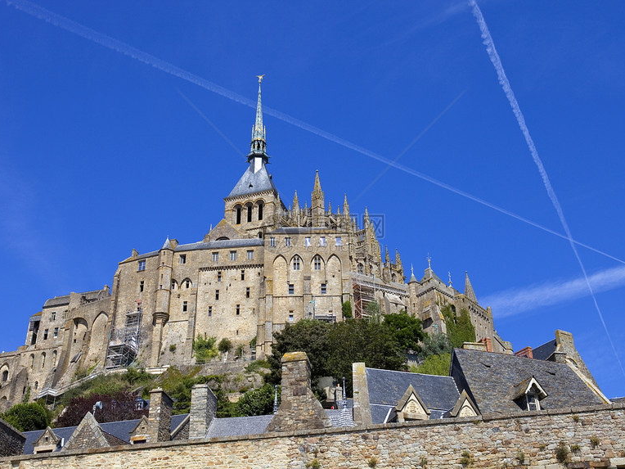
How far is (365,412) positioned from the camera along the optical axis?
23.1 metres

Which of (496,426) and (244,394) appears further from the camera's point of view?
(244,394)

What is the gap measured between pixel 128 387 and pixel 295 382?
53807mm

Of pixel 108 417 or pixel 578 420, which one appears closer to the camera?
pixel 578 420

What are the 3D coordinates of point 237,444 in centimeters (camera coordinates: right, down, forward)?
(-164, 460, 1705)

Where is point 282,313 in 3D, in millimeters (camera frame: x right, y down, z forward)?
(-2962, 7817, 77163)

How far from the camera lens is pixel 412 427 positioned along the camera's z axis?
16.5 meters

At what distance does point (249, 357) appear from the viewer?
246 feet

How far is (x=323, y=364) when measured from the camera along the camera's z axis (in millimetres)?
51430

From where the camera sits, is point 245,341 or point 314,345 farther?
point 245,341

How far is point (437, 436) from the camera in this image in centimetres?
1636

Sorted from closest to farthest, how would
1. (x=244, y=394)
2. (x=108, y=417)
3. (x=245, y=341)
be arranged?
(x=108, y=417), (x=244, y=394), (x=245, y=341)

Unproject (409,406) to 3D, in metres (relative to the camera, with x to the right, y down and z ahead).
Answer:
(2.75, 4.89, 22.03)

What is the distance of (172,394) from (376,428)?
43829 millimetres

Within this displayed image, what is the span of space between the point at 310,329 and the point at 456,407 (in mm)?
39057

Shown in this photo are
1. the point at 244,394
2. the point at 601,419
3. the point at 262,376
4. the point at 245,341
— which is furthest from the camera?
the point at 245,341

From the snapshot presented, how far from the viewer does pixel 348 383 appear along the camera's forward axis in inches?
1782

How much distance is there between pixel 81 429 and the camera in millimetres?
24130

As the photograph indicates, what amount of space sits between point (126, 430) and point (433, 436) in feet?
48.7

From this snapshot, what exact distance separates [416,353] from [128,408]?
3013 centimetres

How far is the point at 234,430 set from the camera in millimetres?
24310

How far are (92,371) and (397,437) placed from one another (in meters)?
68.4

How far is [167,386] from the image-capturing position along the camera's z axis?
63420 mm
